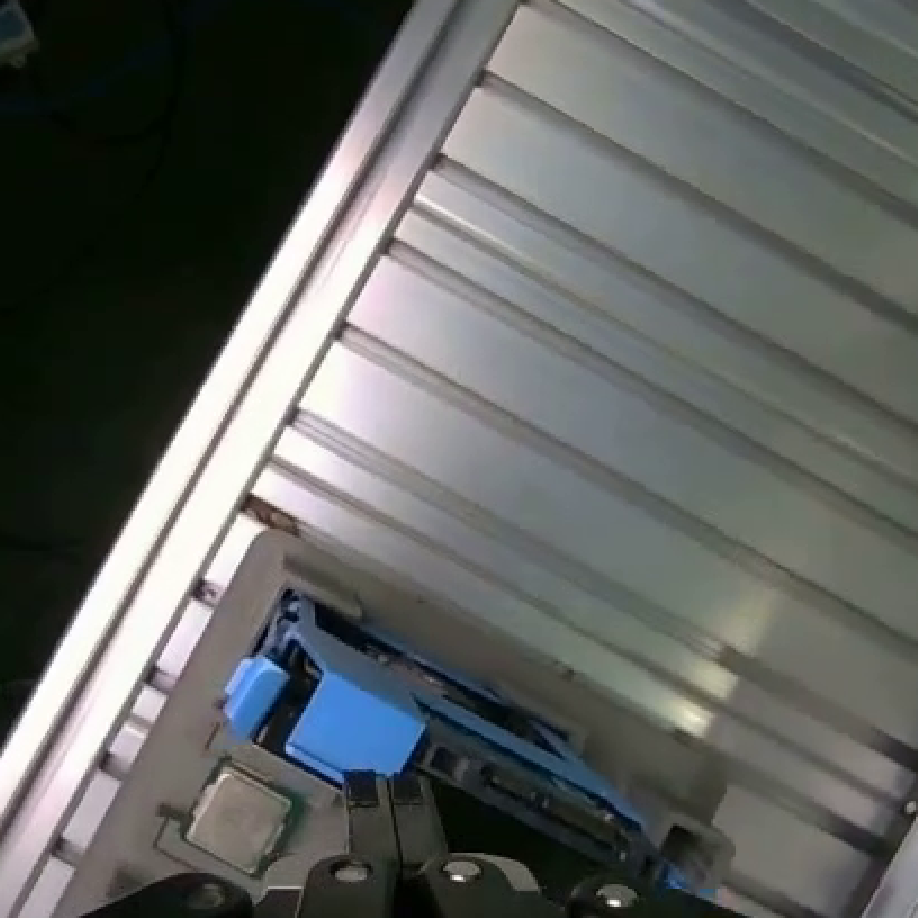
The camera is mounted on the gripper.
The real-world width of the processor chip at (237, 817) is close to 3.4 cm.
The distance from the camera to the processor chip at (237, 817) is 34.4 cm.
